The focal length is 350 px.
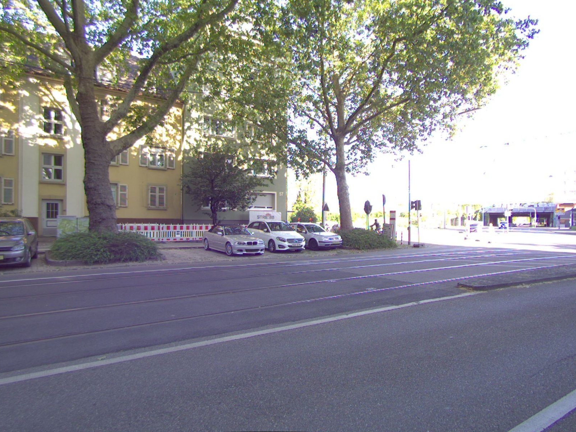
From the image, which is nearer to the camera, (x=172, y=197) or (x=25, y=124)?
(x=25, y=124)

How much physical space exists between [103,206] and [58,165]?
40.7ft

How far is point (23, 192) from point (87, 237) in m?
12.7

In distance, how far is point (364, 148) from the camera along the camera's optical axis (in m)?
24.7

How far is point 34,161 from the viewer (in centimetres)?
2186

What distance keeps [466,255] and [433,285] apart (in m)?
8.24

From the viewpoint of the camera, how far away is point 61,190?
22750 millimetres

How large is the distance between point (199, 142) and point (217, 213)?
5.73 metres

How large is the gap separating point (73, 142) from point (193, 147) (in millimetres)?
7989

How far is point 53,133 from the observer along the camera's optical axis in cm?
2249

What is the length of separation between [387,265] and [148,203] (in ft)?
67.0

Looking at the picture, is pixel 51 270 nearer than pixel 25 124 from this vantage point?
Yes

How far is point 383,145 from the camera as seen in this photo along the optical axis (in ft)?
102

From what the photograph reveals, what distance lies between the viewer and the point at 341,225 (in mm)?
22409

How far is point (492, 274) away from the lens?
890 cm

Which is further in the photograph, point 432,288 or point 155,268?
point 155,268

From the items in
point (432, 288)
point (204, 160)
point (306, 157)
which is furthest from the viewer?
point (204, 160)

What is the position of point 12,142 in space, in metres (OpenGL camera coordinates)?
(-17.19, 4.40, -21.29)

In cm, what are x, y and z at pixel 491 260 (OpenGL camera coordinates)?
(735, -154, -1323)

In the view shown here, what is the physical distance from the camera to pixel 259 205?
3180 centimetres

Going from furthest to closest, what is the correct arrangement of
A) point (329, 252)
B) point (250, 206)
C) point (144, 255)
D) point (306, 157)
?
point (250, 206) → point (306, 157) → point (329, 252) → point (144, 255)

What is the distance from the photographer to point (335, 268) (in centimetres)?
1065

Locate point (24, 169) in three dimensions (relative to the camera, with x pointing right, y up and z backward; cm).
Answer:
(-1661, 285, -2154)
